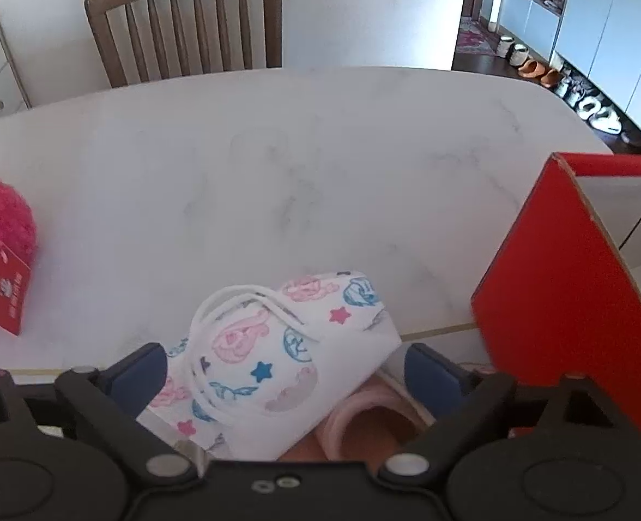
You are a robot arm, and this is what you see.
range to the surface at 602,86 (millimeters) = 1629
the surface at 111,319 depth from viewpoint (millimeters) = 204
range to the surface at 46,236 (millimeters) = 237
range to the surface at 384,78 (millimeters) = 362
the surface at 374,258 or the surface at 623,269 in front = surface at 623,269
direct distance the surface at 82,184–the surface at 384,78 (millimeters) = 287
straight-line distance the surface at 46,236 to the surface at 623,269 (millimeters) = 316
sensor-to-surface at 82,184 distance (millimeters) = 268
